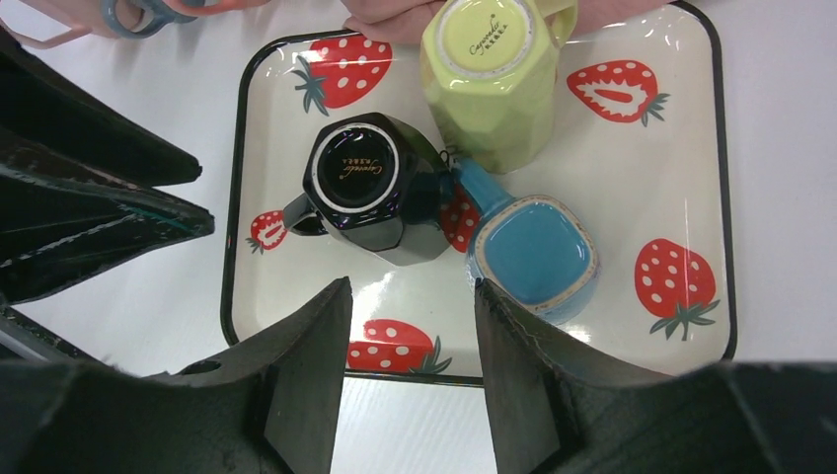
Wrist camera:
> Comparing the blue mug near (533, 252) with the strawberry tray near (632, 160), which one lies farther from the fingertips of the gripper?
The strawberry tray.
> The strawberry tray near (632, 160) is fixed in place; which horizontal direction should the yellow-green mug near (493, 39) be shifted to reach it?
Right.
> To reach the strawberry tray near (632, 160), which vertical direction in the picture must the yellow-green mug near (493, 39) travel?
Down.
